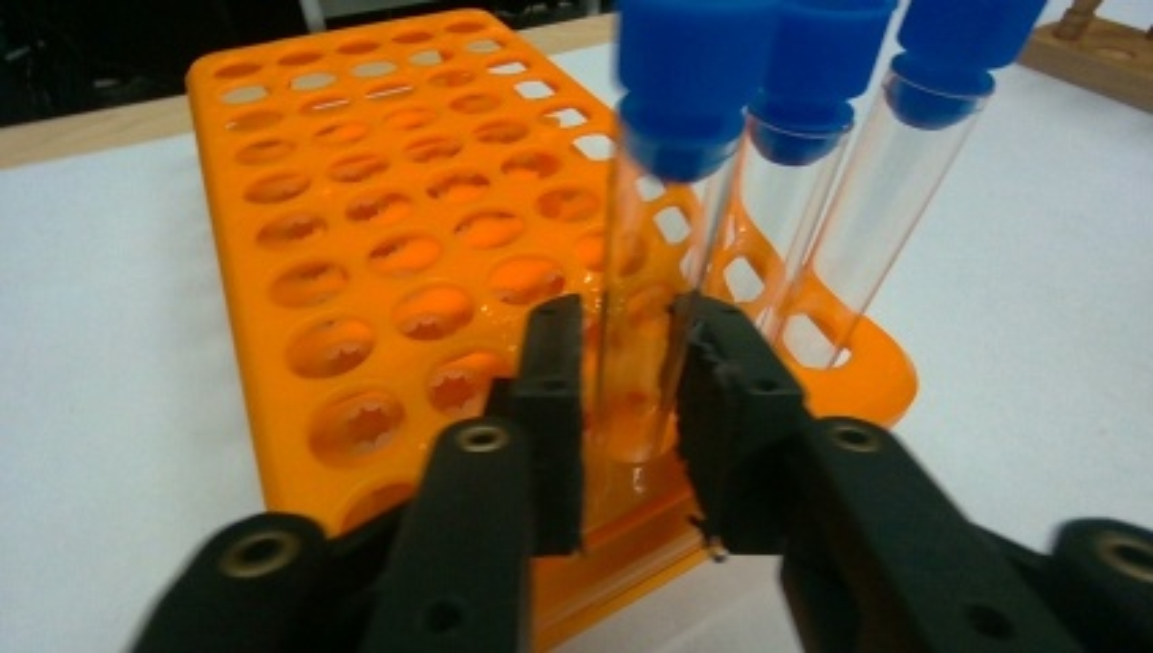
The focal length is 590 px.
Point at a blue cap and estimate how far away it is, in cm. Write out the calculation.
Pixel: (694, 42)
Edges: (626, 91), (751, 91)
Size in pixels = 751 - 626 = 125 px
Physical size: about 1.1 cm
Depth = focal length * physical size / size in pixels = 590 * 1.1 / 125 = 5.2 cm
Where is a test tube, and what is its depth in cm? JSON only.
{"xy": [964, 36], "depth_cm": 7.4}
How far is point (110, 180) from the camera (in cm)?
25.2
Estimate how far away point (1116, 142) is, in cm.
28.2
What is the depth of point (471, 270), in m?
0.141
